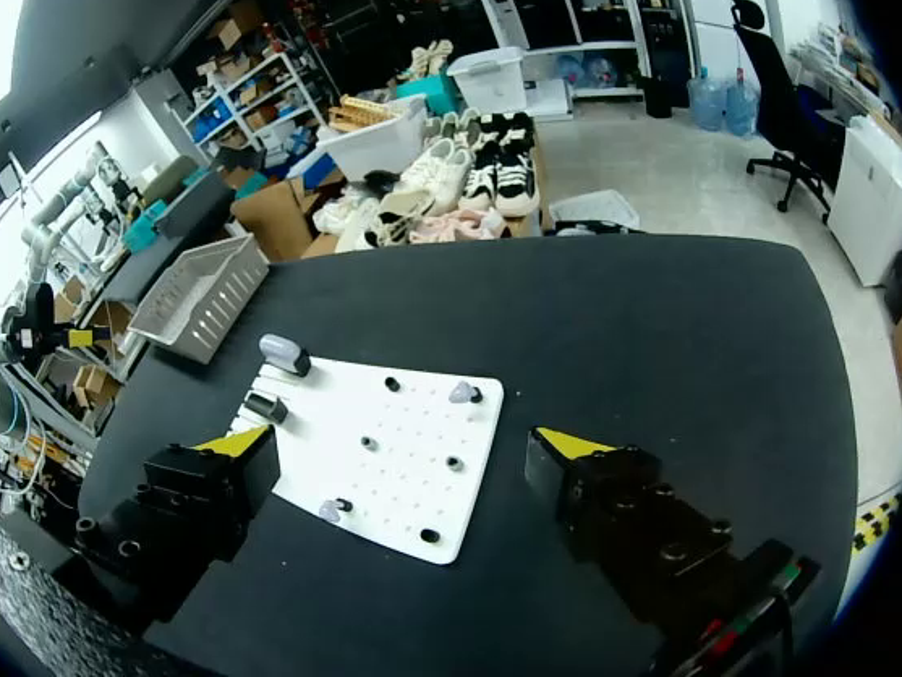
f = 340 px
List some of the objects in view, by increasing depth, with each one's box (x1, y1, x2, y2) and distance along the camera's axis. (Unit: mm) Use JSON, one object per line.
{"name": "white pegboard", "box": [251, 358, 504, 564], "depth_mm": 266}
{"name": "light gray plastic basket", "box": [130, 235, 267, 364], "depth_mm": 675}
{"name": "black sneaker", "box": [494, 146, 539, 217], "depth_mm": 777}
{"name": "white sneaker", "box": [355, 189, 434, 249], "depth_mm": 829}
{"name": "black sneaker", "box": [458, 141, 500, 212], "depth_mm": 849}
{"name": "white sneaker", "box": [429, 149, 473, 215], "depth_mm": 923}
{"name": "white plastic bin", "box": [447, 47, 528, 113], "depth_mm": 1089}
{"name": "cardboard box", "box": [301, 233, 338, 259], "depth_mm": 1097}
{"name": "white plastic bin", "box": [317, 94, 428, 181], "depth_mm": 1137}
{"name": "cardboard box", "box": [232, 183, 313, 261], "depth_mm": 1630}
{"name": "cardboard box", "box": [245, 105, 277, 131], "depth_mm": 3325}

